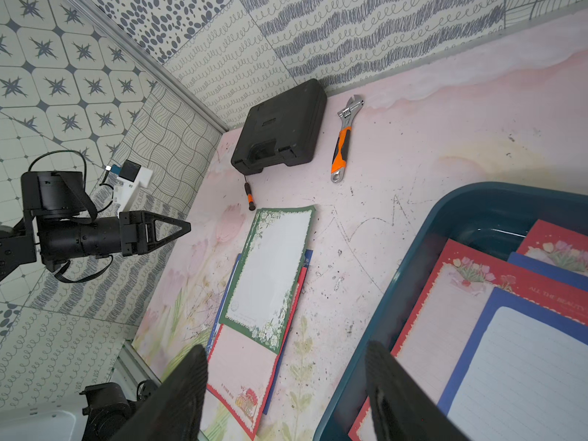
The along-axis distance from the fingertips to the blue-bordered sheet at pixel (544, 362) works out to 8.5 centimeters.
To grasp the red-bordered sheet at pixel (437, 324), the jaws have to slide right.
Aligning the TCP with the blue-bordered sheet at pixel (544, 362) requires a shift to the right.
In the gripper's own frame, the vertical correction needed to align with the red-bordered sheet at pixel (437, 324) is 14.4 centimeters down.
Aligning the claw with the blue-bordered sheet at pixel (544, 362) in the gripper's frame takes 23.7 centimeters right and 12.4 centimeters down.
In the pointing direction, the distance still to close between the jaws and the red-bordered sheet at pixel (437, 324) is 14.2 centimeters.
